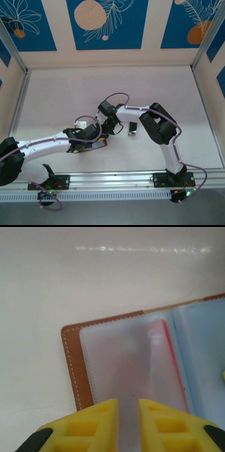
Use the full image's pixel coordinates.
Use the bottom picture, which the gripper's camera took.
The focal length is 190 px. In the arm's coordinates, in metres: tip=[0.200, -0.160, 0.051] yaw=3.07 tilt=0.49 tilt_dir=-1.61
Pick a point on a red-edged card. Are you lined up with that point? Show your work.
Red-edged card: at (175, 363)
Spot straight below the gripper: (129, 390)
Gap right in the picture ≈ 0.033 m
Gap up in the picture ≈ 0.018 m
Picture right, in the arm's axes = (cos(yaw), sin(yaw)) = (cos(3.07), sin(3.07)) = (-0.997, 0.072)
Picture up, in the arm's axes = (-sin(yaw), cos(yaw)) = (-0.072, -0.997)
Move = gap right · picture right + gap up · picture up = 0.033 · (-0.997, 0.072) + 0.018 · (-0.072, -0.997) = (-0.034, -0.016) m
Target = tip + move = (0.200, -0.160) + (-0.034, -0.016) = (0.166, -0.176) m
Distance to move = √((-0.034)² + (-0.016)²) = 0.038 m
Lined up (within 0.02 m)? 0.038 ≥ 0.02, so no
